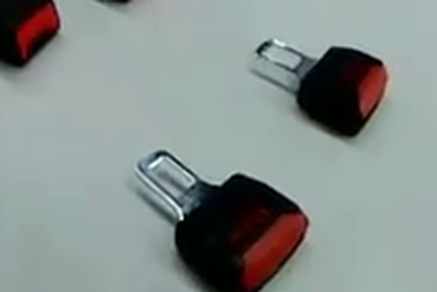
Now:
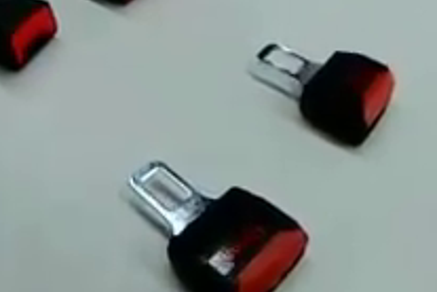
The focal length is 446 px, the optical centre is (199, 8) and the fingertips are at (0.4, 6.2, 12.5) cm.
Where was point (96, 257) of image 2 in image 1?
[99, 248]
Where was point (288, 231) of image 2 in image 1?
[290, 214]
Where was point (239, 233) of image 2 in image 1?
[242, 219]
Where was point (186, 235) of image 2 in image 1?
[191, 221]
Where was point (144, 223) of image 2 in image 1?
[150, 210]
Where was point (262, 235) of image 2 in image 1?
[266, 218]
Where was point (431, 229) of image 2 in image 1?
[429, 213]
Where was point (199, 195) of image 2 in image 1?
[203, 183]
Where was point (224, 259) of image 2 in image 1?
[229, 242]
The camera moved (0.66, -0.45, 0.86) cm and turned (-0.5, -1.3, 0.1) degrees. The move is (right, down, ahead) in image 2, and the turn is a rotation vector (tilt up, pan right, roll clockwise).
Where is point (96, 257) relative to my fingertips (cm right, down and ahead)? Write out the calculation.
In image 1: (99, 248)
Lens distortion: too large to triangulate
Depth by eye ≈ 18.0 cm
Right of the camera ≈ -4.8 cm
Down from the camera ≈ 11.5 cm
From the fingertips = (right, down, depth) - fingertips = (-4.8, 11.5, 18.0) - (0.4, 6.2, 12.5) = (-5.2, 5.3, 5.5) cm
Between the fingers? no
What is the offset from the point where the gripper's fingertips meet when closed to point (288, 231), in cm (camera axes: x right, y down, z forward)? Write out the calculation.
In image 1: (290, 214)
Lens distortion: too large to triangulate
Depth by eye ≈ 16.7 cm
Right of the camera ≈ 3.7 cm
Down from the camera ≈ 9.3 cm
From the fingertips = (right, down, depth) - fingertips = (3.7, 9.3, 16.7) - (0.4, 6.2, 12.5) = (3.3, 3.1, 4.2) cm
Between the fingers? no
